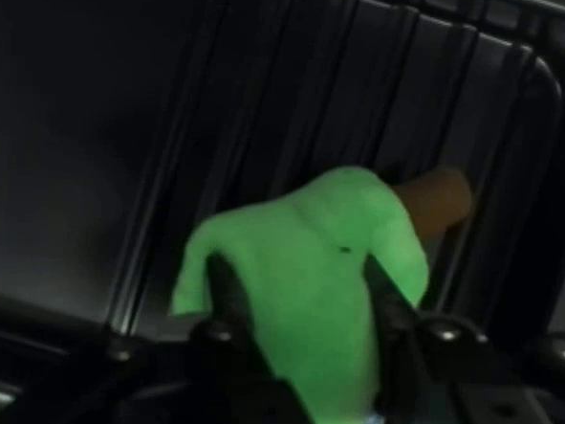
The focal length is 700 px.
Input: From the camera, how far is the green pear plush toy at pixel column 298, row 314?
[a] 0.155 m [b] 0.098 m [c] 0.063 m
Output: [a] 0.155 m
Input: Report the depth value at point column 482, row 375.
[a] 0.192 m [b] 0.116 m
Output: [b] 0.116 m
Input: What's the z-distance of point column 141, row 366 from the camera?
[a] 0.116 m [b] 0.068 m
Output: [a] 0.116 m
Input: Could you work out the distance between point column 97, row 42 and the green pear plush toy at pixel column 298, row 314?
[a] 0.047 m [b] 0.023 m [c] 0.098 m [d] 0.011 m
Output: [c] 0.098 m
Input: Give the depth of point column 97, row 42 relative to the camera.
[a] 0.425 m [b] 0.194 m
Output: [b] 0.194 m
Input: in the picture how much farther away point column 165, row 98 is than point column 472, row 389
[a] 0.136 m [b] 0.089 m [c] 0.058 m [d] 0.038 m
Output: [b] 0.089 m
